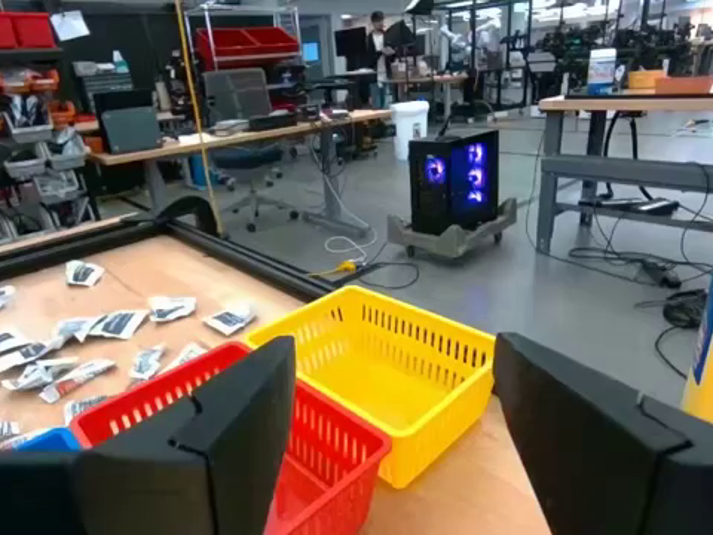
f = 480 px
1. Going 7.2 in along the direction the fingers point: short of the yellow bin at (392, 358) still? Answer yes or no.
yes
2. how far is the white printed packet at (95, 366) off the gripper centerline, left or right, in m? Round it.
0.23 left
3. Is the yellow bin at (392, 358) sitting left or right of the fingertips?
right
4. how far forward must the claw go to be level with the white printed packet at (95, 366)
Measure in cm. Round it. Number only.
27
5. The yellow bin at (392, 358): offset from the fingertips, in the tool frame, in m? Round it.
0.03 right, 0.14 down, 0.23 forward
